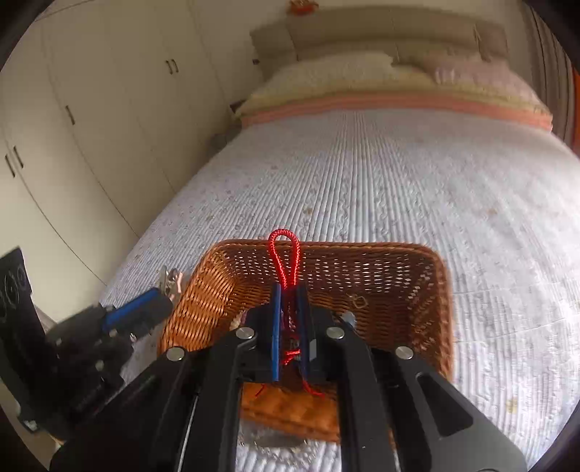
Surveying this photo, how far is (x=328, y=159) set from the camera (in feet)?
1.714

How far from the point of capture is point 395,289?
0.747 ft

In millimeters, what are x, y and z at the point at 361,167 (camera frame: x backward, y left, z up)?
(-460, -159, 151)

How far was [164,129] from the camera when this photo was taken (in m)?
1.191

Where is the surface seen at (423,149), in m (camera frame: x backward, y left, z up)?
(-0.462, -0.339, 0.218)

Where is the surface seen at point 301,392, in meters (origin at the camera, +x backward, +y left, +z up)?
(-0.171, -0.011, -0.145)

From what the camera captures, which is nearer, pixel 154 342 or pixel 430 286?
pixel 430 286

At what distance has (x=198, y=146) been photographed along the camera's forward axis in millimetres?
1499

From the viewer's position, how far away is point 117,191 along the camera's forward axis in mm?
946

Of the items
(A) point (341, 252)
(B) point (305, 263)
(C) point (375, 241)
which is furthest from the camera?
(C) point (375, 241)

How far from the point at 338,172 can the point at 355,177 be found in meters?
0.045

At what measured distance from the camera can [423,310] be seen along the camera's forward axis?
0.181 metres

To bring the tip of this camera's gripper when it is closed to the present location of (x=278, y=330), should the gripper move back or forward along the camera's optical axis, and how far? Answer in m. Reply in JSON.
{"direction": "back", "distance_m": 0.046}

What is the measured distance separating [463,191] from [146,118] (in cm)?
155.8

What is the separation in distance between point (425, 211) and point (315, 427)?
0.339 meters

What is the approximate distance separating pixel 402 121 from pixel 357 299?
69.1 cm

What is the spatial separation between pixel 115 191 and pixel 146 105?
594 millimetres

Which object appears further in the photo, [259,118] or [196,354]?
[259,118]

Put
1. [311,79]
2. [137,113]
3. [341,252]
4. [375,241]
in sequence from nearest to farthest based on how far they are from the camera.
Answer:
1. [341,252]
2. [375,241]
3. [311,79]
4. [137,113]

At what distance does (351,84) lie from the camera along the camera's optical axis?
2.559ft

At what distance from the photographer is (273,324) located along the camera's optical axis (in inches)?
3.35

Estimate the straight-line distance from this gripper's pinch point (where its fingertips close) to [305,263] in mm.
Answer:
129

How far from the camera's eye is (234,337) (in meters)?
0.076

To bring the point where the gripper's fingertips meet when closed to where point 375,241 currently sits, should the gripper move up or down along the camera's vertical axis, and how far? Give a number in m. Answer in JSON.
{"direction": "up", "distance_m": 0.029}

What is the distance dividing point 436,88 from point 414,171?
2.127 feet

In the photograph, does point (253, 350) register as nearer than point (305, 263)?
Yes

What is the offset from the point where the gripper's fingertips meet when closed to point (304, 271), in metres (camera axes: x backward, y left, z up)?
(-0.131, -0.017, -0.004)
